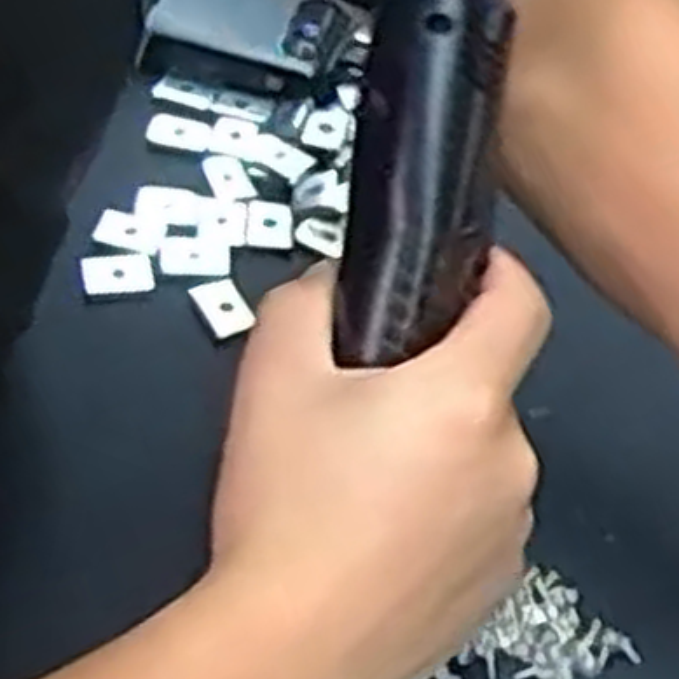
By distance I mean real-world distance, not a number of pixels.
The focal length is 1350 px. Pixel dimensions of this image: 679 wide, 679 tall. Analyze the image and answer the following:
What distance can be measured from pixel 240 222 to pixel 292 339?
0.721 feet

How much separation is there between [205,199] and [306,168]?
5.0 cm

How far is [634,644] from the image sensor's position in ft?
1.515

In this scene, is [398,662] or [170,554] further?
[170,554]

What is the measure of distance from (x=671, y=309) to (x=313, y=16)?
0.312 m

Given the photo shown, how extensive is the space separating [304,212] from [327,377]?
233mm

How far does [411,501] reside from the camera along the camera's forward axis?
0.344 meters

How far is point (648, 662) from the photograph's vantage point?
0.460 m

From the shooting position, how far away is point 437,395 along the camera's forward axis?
355mm

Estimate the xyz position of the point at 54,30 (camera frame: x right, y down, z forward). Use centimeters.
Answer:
(-6.3, -6.8, 29.5)

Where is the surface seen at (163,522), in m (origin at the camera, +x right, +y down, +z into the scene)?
(-0.066, 0.069, 0.504)

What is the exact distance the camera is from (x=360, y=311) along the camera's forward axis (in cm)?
37.5

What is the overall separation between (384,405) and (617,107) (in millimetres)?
118

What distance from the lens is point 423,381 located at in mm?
357

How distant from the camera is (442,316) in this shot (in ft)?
1.202

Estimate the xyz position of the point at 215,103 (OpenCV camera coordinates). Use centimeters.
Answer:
(-5.9, -11.2, 63.5)

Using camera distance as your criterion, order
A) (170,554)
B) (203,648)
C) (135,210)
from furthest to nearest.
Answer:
(135,210), (170,554), (203,648)

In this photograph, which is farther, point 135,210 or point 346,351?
point 135,210

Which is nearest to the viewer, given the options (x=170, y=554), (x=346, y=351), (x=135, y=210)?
(x=346, y=351)

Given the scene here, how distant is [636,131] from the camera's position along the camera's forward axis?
0.400 metres

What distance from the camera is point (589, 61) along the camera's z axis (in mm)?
402

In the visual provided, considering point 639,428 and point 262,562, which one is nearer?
point 262,562

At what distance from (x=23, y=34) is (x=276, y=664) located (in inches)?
6.37
